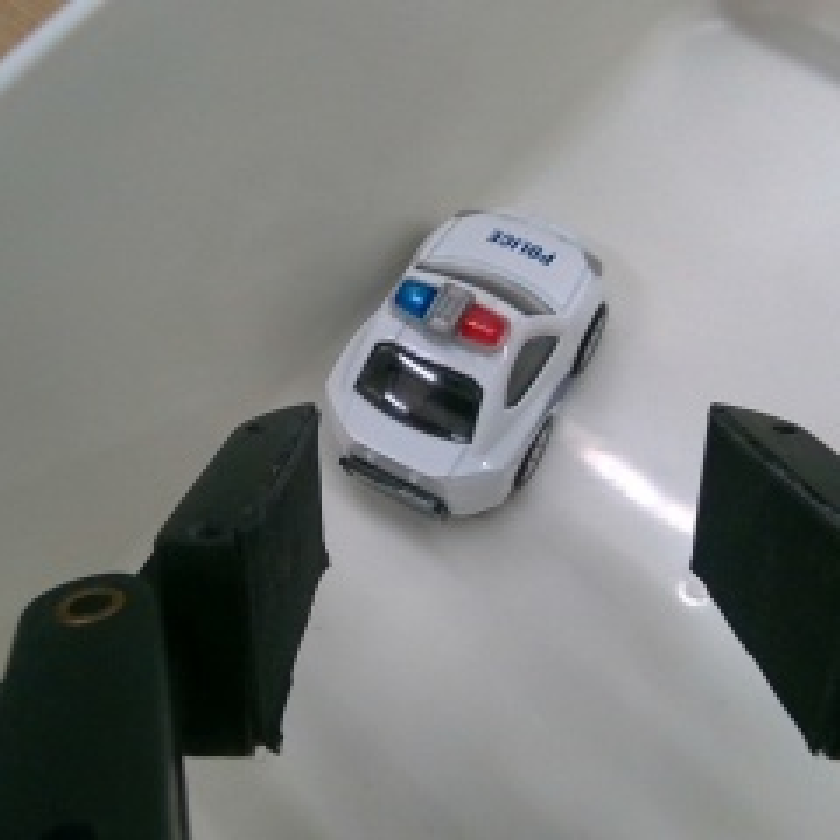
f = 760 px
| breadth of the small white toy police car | 4 cm |
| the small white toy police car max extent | 6 cm |
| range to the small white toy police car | 13 cm |
